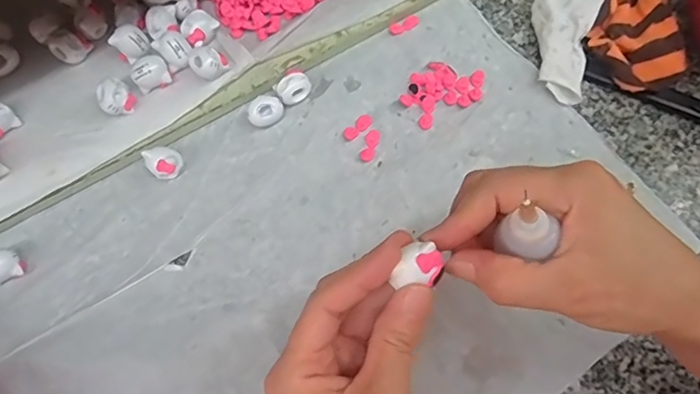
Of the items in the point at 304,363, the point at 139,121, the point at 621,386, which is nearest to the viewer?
the point at 304,363

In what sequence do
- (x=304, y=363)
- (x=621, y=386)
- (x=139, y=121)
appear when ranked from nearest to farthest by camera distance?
1. (x=304, y=363)
2. (x=621, y=386)
3. (x=139, y=121)

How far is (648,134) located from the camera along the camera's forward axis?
1.226 ft

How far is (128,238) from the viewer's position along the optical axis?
355mm

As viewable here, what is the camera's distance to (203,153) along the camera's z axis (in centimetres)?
37.4

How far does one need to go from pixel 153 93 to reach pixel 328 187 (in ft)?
0.467

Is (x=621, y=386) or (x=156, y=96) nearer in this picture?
(x=621, y=386)

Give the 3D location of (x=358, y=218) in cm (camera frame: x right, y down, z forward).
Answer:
(0.6, 1.5, 35.4)

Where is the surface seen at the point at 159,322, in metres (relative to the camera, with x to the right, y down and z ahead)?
(-0.123, 0.081, 0.332)

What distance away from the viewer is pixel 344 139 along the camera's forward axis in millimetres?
373

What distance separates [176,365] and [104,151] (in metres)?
0.156

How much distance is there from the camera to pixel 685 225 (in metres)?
0.352

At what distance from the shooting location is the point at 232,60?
37.1 cm

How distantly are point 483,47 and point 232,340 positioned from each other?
28.4cm

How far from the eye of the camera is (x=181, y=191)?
36.5 cm

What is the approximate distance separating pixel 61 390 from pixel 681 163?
1.456 ft

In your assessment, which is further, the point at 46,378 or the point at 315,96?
the point at 315,96

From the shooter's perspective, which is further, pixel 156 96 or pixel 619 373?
pixel 156 96

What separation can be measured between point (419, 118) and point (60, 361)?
29.0 cm

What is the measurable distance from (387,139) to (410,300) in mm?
175

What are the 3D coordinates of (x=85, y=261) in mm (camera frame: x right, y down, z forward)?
(-182, 44, 352)

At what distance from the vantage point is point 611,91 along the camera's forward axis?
0.382 m

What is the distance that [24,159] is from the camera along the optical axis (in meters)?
0.352
